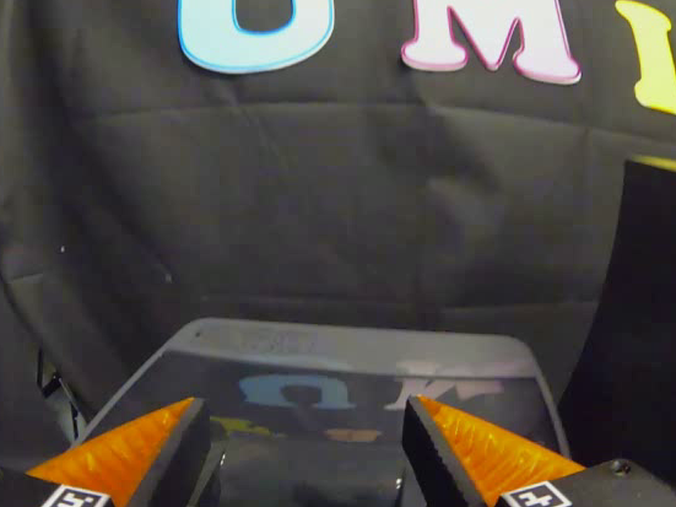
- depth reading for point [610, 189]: 643 millimetres
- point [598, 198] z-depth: 650 millimetres
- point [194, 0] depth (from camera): 561 millimetres
